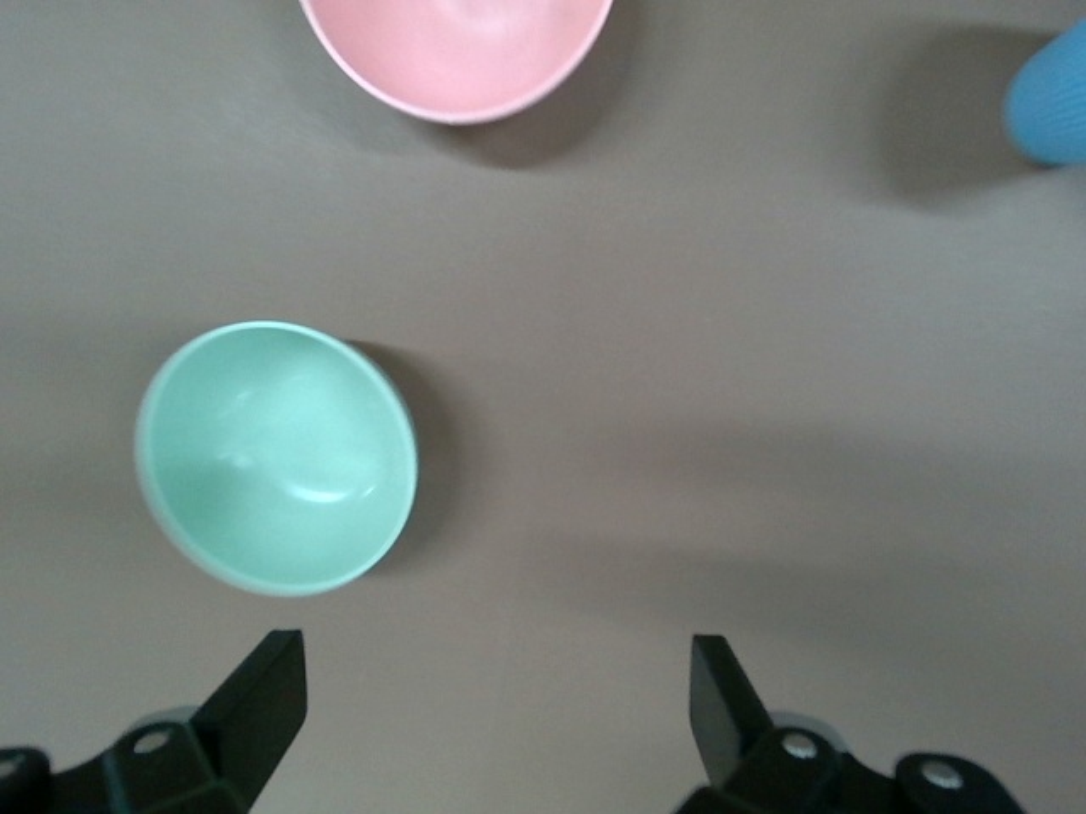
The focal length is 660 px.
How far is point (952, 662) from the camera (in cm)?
36.3
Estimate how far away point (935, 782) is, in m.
0.093
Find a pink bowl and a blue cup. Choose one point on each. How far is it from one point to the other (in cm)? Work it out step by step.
Pink bowl: at (455, 53), depth ≈ 31.2 cm
Blue cup: at (1052, 94), depth ≈ 27.3 cm
Difference in the image plane ≈ 25.8 cm
Depth difference = 31.2 - 27.3 = 3.9 cm
Total distance = sqrt(difference in the image plane^2 + depth difference^2) = sqrt(25.8^2 + 3.9^2) = 26.1 cm
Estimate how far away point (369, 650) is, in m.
0.390
